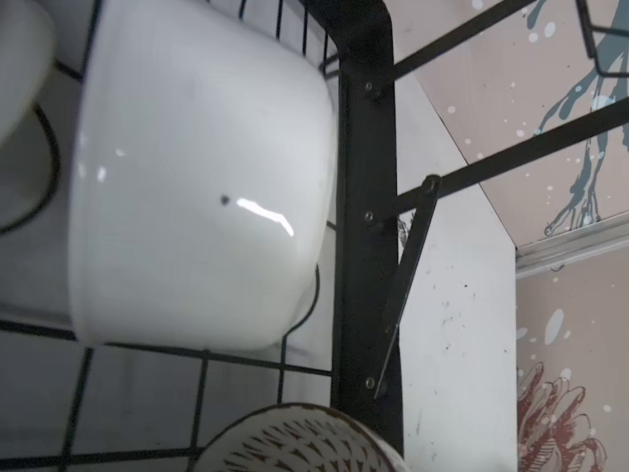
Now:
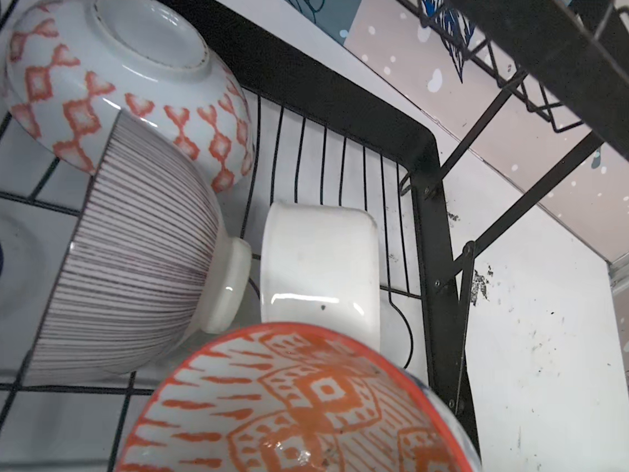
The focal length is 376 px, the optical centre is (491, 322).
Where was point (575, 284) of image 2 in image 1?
[488, 261]
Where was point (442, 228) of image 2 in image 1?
[385, 146]
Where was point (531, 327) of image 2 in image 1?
[444, 297]
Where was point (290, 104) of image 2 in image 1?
out of view
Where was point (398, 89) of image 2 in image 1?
out of view
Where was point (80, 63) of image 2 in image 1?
out of view
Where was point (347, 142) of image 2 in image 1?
out of view
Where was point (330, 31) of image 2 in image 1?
out of view
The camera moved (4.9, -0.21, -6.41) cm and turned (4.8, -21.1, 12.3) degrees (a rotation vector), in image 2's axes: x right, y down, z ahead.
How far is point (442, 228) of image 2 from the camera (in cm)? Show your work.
In image 1: (385, 146)
Lens distortion: small, but non-square pixels can throw off triangulation
Depth by eye ≈ 32.6 cm
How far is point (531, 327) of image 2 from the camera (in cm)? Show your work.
In image 1: (444, 297)
Lens distortion: small
With the camera's turn undone = (444, 297) rotated by (-4.8, 21.1, -12.3) degrees = (583, 324)
Parallax in x = 583 - 531 = 52 px
Pixels from centre = 583 - 491 = 92 px
Depth = (focal length * move right - pixels from centre * move ahead) / parallax = (376 * 4.9 - 92 * (-6.41)) / 52 = (1842.4 - (-589.72)) / 52 = 2432.12 / 52 = 46.8 cm
